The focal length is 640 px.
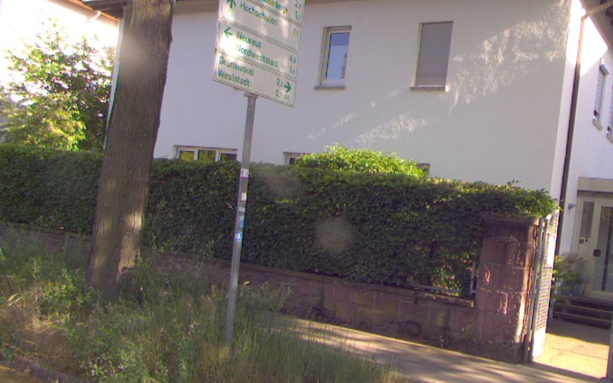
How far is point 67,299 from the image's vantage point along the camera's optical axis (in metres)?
6.68

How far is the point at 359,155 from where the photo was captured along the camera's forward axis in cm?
1297

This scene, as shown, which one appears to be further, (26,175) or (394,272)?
(26,175)

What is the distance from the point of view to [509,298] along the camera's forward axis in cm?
756

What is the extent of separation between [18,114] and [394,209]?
52.3ft

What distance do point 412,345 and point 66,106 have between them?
52.6 ft

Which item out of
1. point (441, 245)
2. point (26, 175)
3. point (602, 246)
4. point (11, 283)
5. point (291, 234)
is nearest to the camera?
point (11, 283)

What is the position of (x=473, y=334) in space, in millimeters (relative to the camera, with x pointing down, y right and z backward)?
(1743, 2117, -7819)

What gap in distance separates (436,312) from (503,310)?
0.92 meters

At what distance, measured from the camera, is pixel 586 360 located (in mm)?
8316

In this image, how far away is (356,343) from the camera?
783 cm

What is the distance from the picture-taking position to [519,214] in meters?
7.66

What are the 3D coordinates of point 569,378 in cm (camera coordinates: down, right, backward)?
(209, 305, -692)

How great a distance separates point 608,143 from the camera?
16095mm

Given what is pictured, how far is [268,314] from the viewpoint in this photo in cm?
691

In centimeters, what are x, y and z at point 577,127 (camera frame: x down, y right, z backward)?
(-139, 598, -1352)

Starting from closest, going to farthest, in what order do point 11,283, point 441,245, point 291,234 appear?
point 11,283 → point 441,245 → point 291,234

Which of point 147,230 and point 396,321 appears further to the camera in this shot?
point 396,321

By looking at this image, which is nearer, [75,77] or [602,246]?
[602,246]

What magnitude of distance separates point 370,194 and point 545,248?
253cm

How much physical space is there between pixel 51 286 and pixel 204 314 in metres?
1.62

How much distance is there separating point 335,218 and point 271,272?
1446mm

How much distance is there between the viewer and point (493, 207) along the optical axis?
25.7 ft
